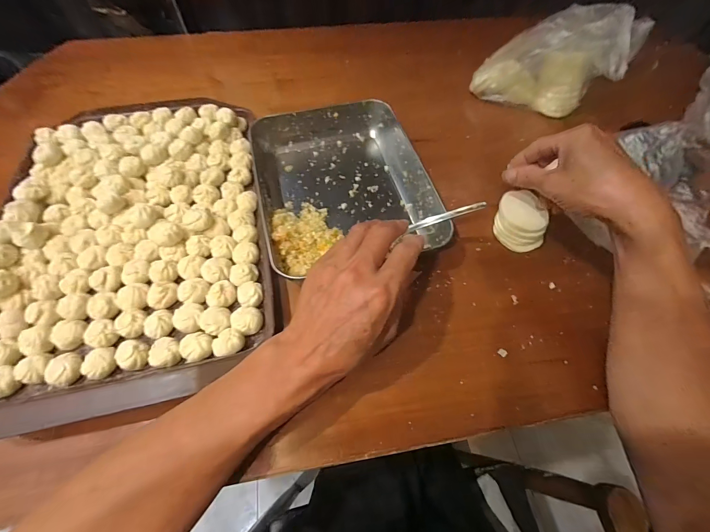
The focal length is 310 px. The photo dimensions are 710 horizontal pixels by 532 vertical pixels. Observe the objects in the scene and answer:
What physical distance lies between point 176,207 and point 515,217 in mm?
402

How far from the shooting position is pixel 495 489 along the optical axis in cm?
54.7

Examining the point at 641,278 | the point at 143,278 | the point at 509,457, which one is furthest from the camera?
the point at 509,457

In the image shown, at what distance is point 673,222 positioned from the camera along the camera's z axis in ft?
0.819

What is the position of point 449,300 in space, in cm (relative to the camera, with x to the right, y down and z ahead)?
(10.4, 3.8, 34.0)

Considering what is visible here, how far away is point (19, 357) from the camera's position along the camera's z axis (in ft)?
0.931

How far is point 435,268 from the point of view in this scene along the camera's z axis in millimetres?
358

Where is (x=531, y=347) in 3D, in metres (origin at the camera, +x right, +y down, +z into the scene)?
(0.182, 0.084, 0.318)

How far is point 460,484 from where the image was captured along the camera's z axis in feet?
1.519

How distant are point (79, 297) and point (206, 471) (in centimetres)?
22.6

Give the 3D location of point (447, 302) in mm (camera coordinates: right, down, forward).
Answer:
(101, 40, 339)

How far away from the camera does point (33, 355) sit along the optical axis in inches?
11.14

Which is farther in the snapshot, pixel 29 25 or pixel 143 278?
pixel 29 25

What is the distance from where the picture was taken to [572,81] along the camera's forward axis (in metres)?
0.474

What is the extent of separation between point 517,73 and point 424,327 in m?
0.426

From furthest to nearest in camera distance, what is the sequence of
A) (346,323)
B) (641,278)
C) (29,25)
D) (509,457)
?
(509,457) → (29,25) → (641,278) → (346,323)

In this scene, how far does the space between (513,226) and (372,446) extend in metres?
0.286

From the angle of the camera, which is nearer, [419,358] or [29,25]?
[419,358]

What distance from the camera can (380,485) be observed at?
40.7 cm

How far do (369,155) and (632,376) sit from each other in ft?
1.247

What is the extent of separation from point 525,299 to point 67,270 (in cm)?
49.5

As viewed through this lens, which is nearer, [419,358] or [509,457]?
[419,358]

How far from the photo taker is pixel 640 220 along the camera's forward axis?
0.824 feet
